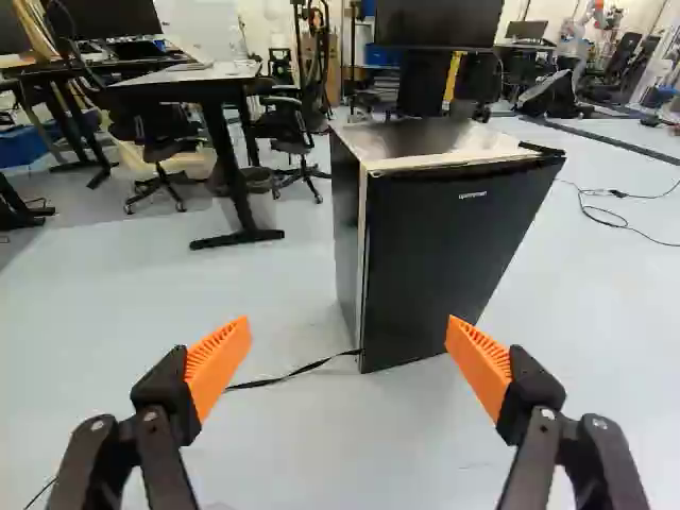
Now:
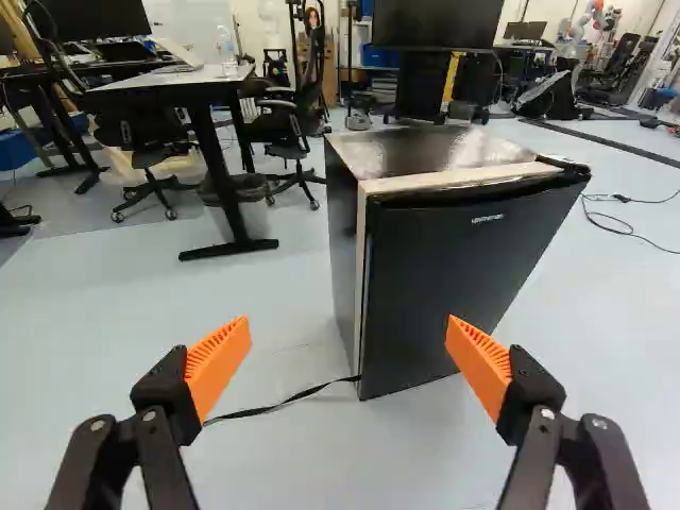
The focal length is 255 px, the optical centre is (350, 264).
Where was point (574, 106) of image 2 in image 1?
[574, 105]
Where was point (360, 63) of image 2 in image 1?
[363, 62]
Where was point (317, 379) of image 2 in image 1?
[319, 355]
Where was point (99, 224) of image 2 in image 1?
[112, 216]
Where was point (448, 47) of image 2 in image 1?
[450, 46]
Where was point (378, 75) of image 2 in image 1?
[381, 74]
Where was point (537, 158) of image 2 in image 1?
[519, 144]
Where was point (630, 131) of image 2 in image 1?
[631, 129]
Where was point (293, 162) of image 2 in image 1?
[298, 157]
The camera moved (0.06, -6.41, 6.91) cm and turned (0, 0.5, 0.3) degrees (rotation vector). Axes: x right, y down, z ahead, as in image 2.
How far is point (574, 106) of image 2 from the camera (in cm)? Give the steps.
Same point in image 1: (574, 105)
Lens distortion: too large to triangulate
Depth by eye ≈ 406.6 cm
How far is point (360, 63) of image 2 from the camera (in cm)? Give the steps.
Same point in image 1: (363, 62)
Lens distortion: small
Corrected for the turn = (363, 62) rotated by (0, -0.5, -0.3) degrees = (360, 62)
Shift in y = 62 - 63 = -1 px, too small to triangulate
Depth by eye ≈ 373.4 cm
